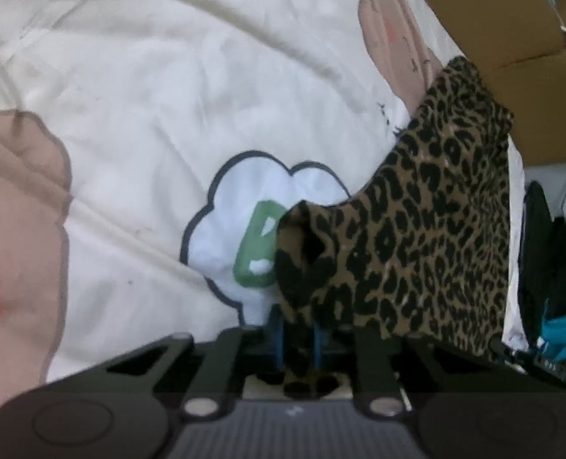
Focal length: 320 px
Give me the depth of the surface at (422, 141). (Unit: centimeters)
Approx. 24.6 centimeters.

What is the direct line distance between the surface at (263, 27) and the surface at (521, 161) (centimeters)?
Approx. 59.2 centimeters.

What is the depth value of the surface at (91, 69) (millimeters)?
Approx. 120 millimeters.

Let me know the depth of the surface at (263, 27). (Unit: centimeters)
Approx. 17.6 centimeters.

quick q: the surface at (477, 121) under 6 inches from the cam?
No.

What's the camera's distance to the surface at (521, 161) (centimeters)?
Approx. 50.4 centimeters.

